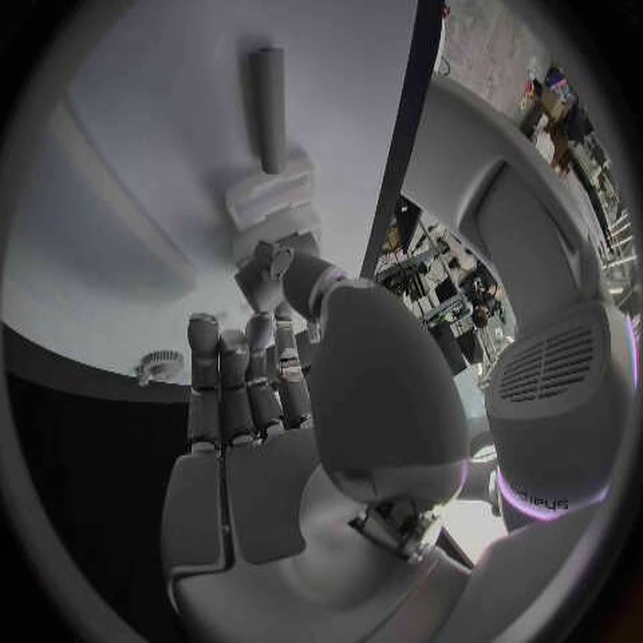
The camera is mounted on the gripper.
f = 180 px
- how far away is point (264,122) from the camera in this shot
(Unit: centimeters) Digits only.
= 6.0
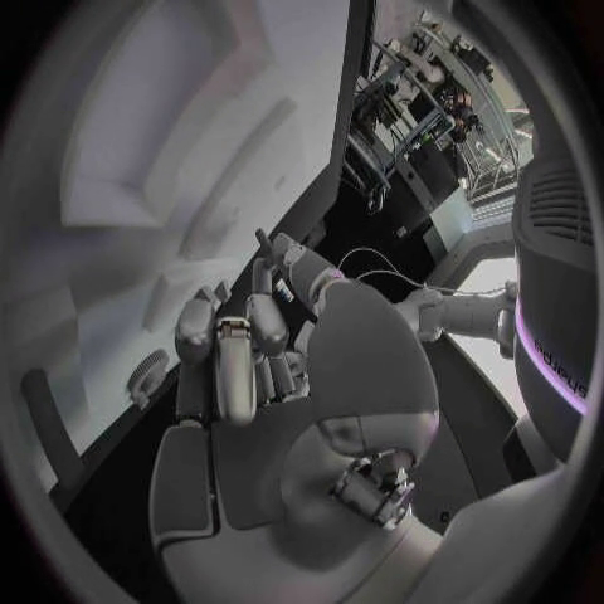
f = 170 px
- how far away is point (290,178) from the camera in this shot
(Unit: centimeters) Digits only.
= 15.3
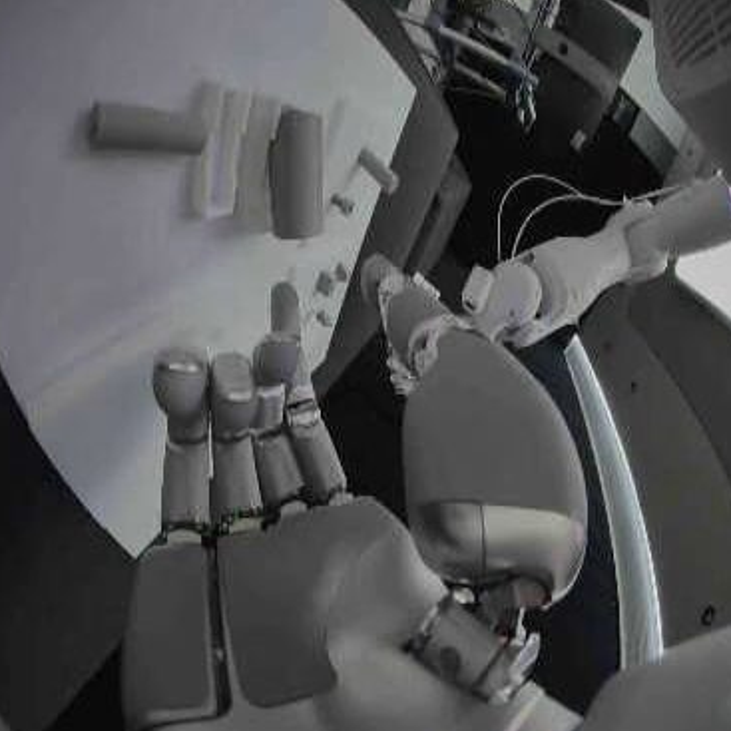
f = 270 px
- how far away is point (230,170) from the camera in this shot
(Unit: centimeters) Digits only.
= 11.6
